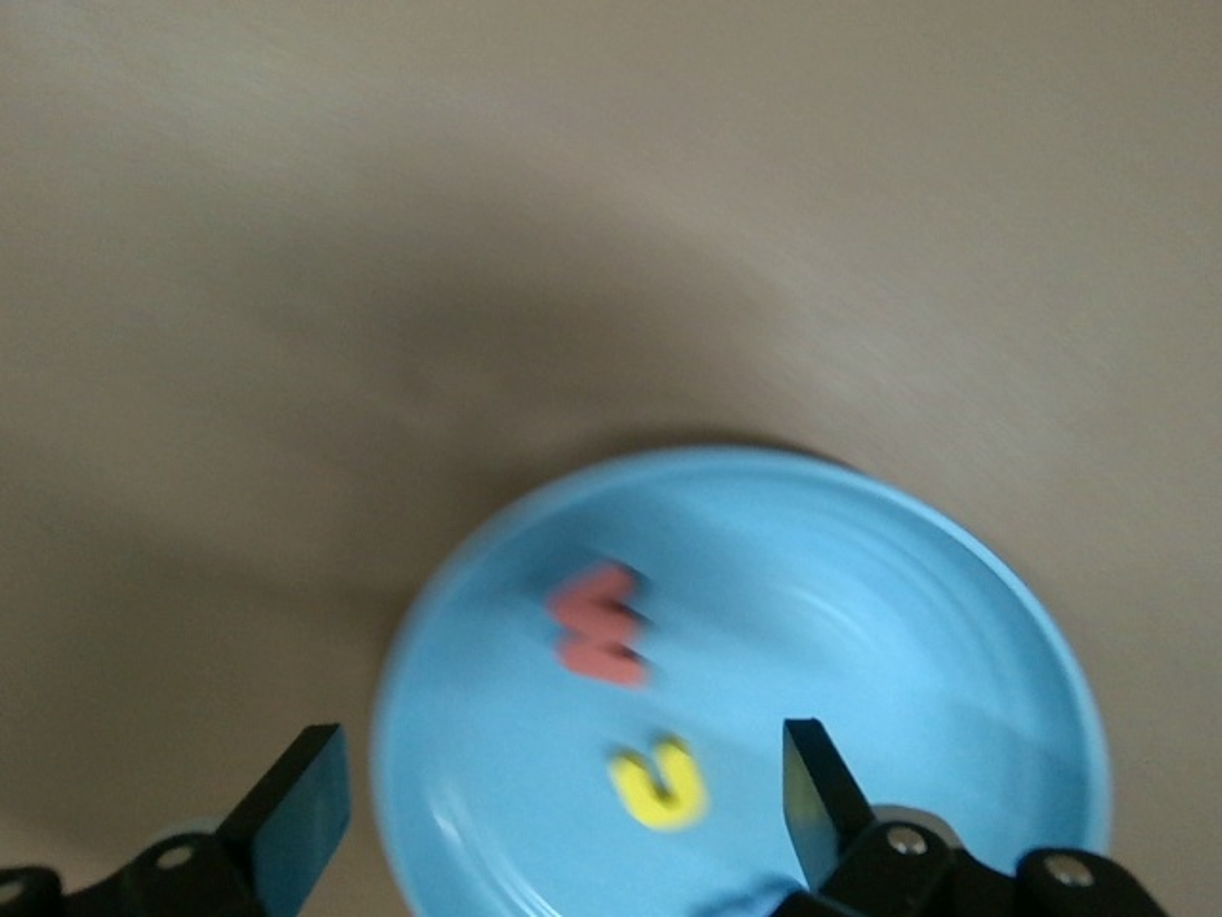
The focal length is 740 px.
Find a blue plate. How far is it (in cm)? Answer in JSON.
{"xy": [917, 633], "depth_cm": 20.8}
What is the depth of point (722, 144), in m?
0.197
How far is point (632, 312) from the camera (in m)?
0.206
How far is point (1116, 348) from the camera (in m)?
0.196
